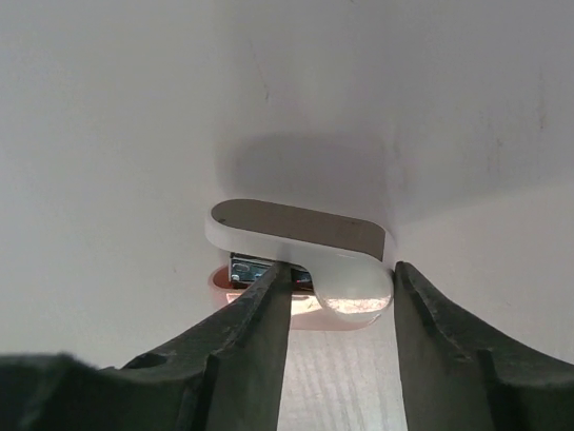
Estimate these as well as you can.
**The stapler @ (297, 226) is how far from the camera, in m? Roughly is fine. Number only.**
0.15

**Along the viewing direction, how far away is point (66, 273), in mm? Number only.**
196

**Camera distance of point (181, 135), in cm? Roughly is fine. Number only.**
17

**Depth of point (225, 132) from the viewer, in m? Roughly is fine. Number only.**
0.16

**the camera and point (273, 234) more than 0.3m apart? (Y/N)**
N

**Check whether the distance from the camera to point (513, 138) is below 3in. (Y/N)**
N

